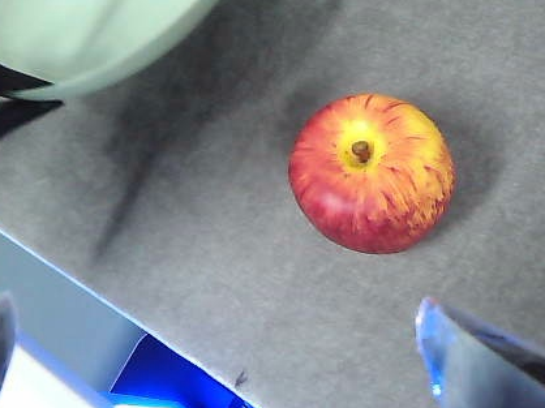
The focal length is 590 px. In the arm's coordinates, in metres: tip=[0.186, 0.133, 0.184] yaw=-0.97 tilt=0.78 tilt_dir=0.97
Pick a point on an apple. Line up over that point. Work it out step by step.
Apple: at (372, 167)
Going straight down, the gripper lands at: (339, 370)
Gap right in the image ≈ 0.028 m
Gap up in the image ≈ 0.079 m
Image right, in the arm's axes = (cos(yaw), sin(yaw)) = (cos(-0.97), sin(-0.97)) = (0.565, -0.825)
Image up, in the arm's axes = (-sin(yaw), cos(yaw)) = (0.825, 0.565)
Move = gap right × image right + gap up × image up = 0.028 × (0.565, -0.825) + 0.079 × (0.825, 0.565) = (0.081, 0.022) m
New position = tip + move = (0.186, 0.133) + (0.081, 0.022) = (0.267, 0.155) m
Distance to move = √(0.081² + 0.022²) = 0.084 m
Lined up before the move (within 0.02 m)? 0.084 ≥ 0.02, so no
